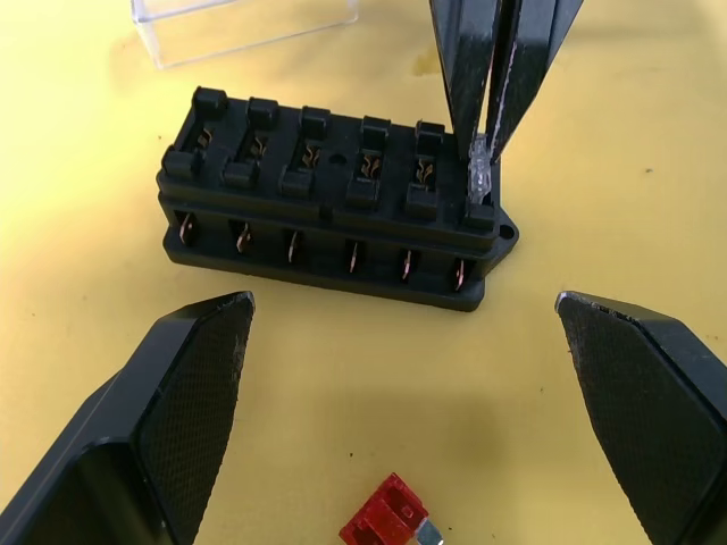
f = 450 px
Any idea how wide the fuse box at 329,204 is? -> 5.1 cm
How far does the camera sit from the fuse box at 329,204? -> 11.9 cm
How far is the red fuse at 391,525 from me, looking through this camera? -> 11.1 cm
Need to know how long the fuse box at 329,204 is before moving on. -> 10.8 cm
